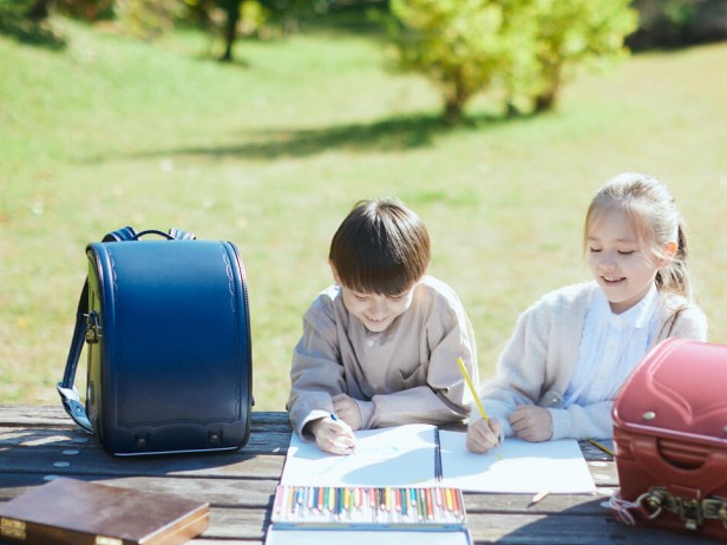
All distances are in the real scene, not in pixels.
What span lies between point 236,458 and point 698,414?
1066 millimetres

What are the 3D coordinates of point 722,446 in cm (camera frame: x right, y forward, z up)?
(66, 185, -32)

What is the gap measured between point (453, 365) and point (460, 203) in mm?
6508

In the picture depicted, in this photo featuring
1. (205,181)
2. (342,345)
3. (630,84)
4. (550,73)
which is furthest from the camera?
(630,84)

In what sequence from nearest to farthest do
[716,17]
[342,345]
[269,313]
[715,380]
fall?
1. [715,380]
2. [342,345]
3. [269,313]
4. [716,17]

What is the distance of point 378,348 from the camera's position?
9.07 feet

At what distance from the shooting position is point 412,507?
2.09m

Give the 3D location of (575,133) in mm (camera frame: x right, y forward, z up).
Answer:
(2524, 12137, 1654)

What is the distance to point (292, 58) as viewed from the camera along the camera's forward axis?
74.8 ft

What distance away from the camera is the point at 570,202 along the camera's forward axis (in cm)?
917

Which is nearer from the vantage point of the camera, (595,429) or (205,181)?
(595,429)

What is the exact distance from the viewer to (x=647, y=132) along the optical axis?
12.0 meters

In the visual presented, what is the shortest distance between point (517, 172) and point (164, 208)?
3568 millimetres

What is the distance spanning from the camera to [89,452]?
248 centimetres

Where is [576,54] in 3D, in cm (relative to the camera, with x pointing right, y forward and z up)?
(279, 1331, 286)

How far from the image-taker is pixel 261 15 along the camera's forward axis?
2330 centimetres

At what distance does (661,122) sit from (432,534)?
1148cm

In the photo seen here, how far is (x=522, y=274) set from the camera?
7.16 m

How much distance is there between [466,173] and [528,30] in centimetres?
329

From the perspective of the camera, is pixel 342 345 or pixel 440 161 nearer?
pixel 342 345

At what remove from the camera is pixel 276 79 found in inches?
777

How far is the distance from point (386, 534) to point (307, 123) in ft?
42.2

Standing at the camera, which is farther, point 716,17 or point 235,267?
point 716,17
